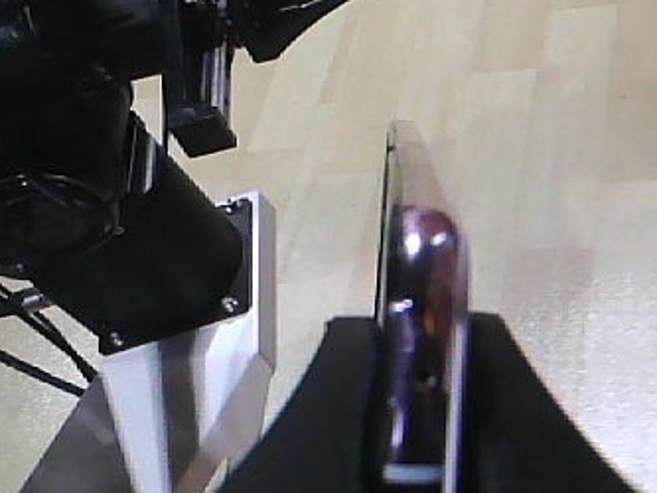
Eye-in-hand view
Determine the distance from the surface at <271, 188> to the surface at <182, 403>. 116.8cm.
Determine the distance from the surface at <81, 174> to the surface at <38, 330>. 17.6cm.
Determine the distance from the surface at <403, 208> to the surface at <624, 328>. 123.5cm.
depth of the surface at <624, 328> 128.1cm.
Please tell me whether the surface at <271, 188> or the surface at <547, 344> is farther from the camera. The surface at <271, 188>.
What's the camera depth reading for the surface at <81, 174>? 44.0cm.
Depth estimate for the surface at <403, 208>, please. 11.2cm.
